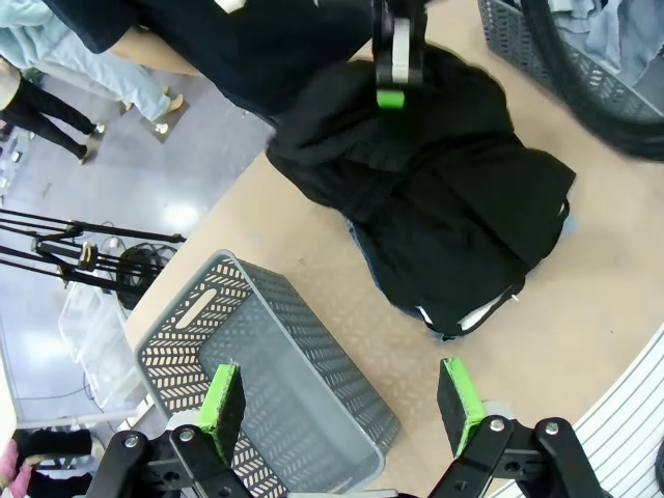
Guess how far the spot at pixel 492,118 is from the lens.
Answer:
around 33.1 centimetres
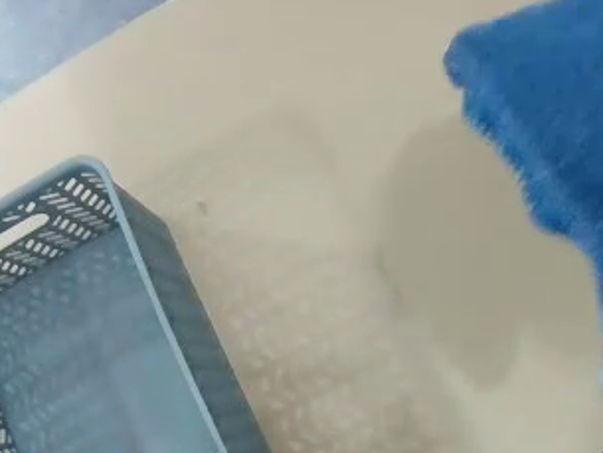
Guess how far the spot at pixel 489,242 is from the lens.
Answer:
around 52.8 centimetres
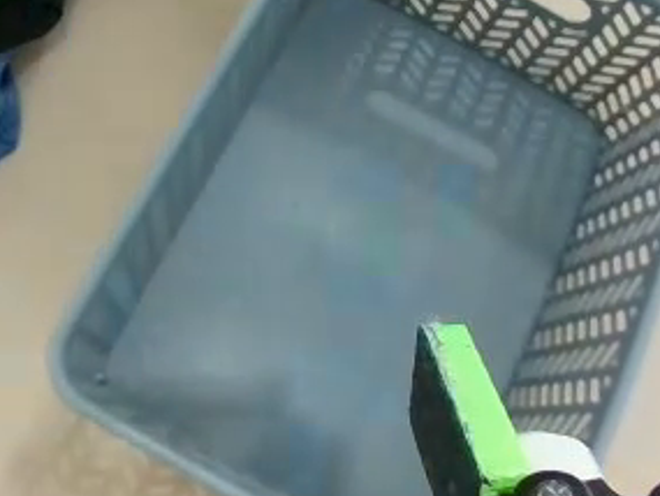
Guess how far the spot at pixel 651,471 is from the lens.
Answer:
around 47.7 centimetres
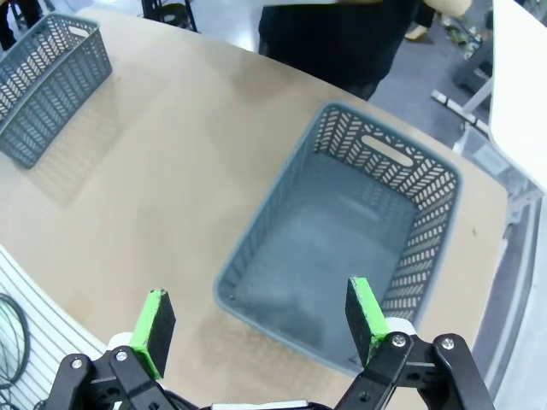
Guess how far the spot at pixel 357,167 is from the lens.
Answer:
around 49.2 centimetres
